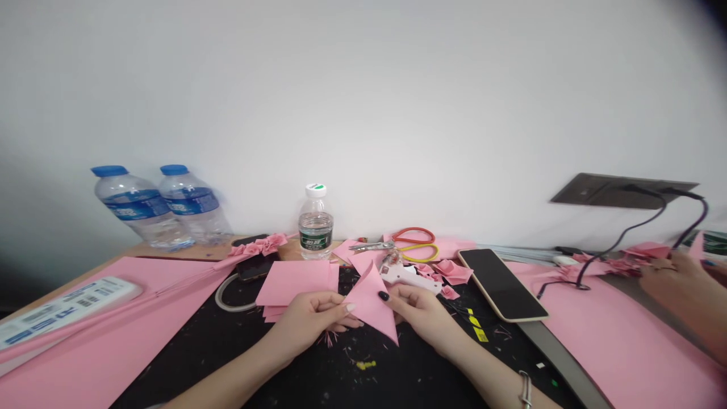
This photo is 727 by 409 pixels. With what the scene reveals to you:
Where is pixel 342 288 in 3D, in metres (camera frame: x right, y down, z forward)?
(-0.039, 0.204, 0.331)

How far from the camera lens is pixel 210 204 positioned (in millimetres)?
340

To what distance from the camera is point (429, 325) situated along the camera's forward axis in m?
0.22

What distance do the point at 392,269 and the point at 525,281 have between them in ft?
0.92

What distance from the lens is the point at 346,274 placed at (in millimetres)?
361

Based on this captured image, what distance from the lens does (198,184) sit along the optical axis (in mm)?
345

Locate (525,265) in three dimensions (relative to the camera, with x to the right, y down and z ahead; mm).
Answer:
(374, 187, 415)

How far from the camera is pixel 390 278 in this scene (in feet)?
1.09

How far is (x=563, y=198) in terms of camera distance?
0.38 meters

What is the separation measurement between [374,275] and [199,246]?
0.39 metres

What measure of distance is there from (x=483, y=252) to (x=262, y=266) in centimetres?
48.2

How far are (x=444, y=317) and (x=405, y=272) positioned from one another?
0.11m

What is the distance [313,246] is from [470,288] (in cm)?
32.8

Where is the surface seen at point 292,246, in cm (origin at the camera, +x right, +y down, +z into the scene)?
(-17.0, 13.2, 42.9)

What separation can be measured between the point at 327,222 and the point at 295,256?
16.2 centimetres

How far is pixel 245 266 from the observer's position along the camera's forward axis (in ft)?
1.19

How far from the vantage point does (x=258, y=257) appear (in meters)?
0.37

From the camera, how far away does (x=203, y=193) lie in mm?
329
